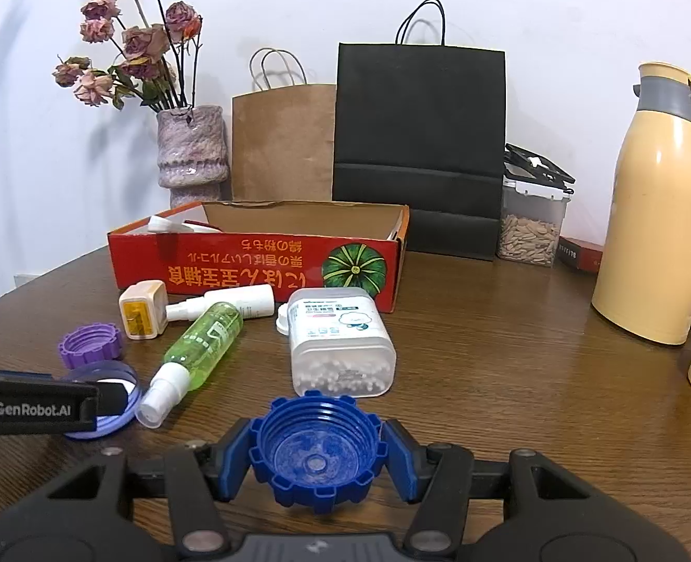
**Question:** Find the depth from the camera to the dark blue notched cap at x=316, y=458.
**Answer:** About 5.0 inches

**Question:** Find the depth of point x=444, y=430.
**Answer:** About 8.2 inches

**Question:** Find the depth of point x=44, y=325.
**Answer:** About 12.4 inches

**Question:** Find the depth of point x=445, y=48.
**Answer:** About 18.9 inches

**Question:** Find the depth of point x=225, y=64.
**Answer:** About 25.6 inches

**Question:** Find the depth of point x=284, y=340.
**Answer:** About 11.9 inches

